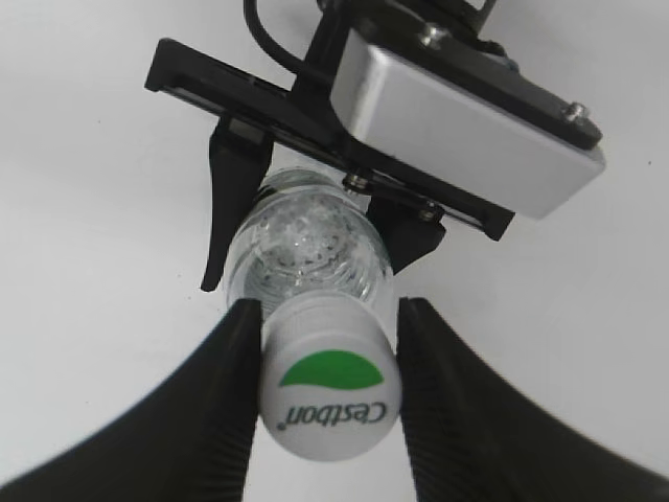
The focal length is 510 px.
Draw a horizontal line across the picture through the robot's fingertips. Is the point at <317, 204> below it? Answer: No.
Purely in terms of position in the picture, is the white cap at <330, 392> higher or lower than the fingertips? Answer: Lower.
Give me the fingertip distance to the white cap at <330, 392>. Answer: Approx. 2.1 cm.
